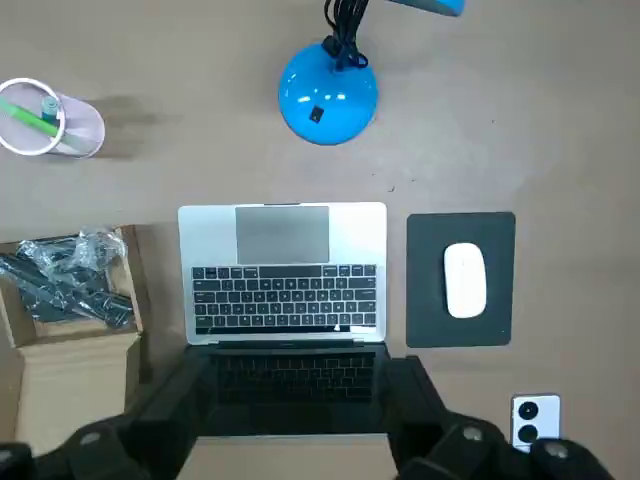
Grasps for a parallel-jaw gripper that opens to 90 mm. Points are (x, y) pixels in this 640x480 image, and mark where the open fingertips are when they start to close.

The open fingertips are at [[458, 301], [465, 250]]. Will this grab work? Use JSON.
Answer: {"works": false, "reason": "too_narrow"}

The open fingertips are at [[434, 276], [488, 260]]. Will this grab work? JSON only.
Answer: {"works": true}

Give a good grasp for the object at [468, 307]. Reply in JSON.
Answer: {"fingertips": [[436, 281], [487, 277]]}

